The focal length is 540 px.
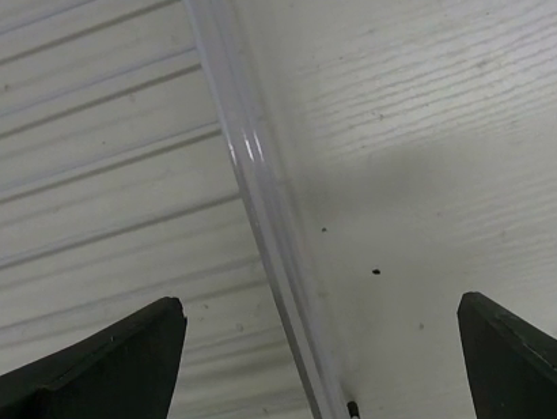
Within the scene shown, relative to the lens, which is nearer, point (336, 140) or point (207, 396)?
point (336, 140)

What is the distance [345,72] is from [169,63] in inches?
3.08

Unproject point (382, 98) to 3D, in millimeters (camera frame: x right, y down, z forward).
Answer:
(44, -47, 228)

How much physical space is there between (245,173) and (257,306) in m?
0.062

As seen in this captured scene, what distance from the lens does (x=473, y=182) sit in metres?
0.224

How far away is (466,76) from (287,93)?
76 millimetres

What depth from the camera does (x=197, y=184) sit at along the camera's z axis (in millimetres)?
250

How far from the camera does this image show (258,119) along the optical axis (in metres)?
0.240

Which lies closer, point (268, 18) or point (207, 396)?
point (268, 18)

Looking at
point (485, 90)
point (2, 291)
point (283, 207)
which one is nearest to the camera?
point (485, 90)

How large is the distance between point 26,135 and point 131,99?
0.179 ft

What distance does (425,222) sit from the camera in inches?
9.05

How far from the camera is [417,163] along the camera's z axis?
228 mm

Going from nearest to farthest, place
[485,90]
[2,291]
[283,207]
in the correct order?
[485,90]
[283,207]
[2,291]

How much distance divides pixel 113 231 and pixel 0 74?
0.088m

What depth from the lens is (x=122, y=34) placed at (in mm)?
248

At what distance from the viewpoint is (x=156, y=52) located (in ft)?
0.808

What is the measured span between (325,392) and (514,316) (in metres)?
0.152

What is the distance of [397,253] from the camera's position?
0.768 ft

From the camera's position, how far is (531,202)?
0.219m

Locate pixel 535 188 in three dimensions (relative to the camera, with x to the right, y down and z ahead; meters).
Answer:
(0.109, -0.009, 0.218)

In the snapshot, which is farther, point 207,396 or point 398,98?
point 207,396

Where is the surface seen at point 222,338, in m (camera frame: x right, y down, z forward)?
(-0.026, 0.061, 0.257)
